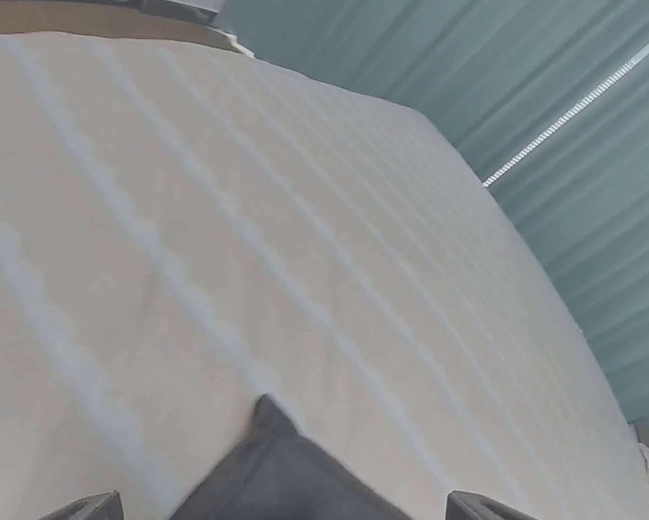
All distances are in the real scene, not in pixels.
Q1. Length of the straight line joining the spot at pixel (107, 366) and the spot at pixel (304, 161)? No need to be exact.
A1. 30 centimeters

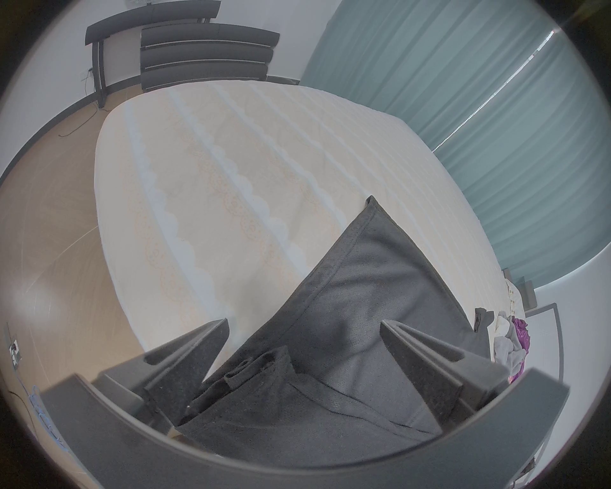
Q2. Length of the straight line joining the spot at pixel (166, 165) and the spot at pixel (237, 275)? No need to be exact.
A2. 14 centimeters

